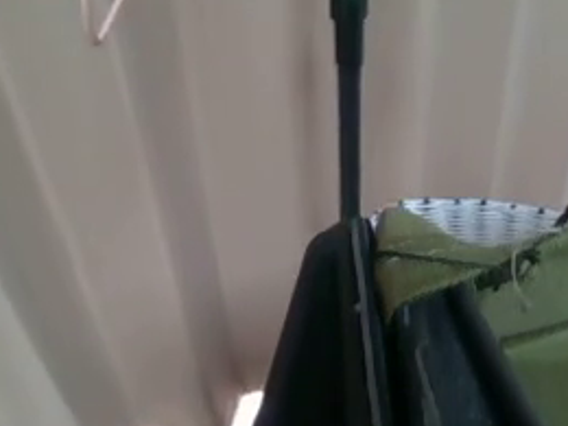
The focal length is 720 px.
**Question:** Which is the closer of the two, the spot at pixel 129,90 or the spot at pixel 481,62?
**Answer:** The spot at pixel 129,90.

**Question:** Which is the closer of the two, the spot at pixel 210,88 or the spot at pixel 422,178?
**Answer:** The spot at pixel 210,88.

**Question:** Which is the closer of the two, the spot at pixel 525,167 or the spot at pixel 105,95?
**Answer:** The spot at pixel 105,95.

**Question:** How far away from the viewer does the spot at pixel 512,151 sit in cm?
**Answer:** Approx. 114.6 centimeters.

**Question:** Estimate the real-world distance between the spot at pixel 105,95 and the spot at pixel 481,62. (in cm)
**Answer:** Approx. 52.9 centimeters.

